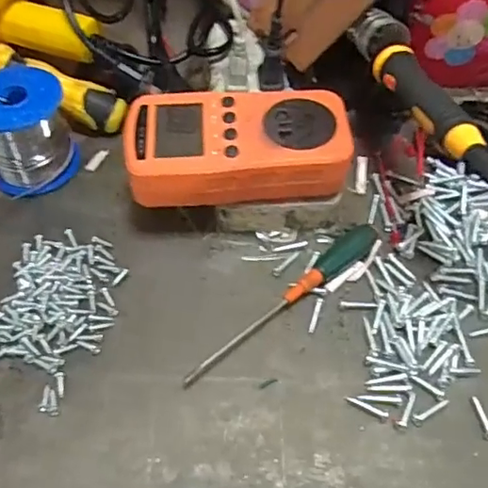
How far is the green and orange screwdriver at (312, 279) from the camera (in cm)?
32.8
